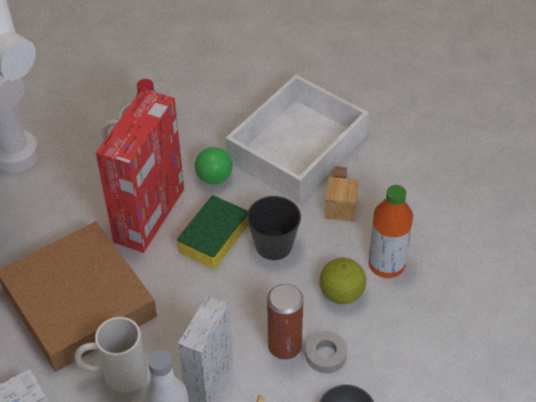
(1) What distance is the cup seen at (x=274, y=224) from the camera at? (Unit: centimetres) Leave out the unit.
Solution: 173
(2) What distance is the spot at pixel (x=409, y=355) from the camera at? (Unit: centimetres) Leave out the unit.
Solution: 159
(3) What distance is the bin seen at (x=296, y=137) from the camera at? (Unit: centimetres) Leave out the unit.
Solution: 188
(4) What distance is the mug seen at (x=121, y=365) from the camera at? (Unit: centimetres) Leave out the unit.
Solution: 149
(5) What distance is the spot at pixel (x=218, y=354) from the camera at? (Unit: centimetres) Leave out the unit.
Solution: 149
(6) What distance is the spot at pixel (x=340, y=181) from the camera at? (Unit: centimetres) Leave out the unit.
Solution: 175
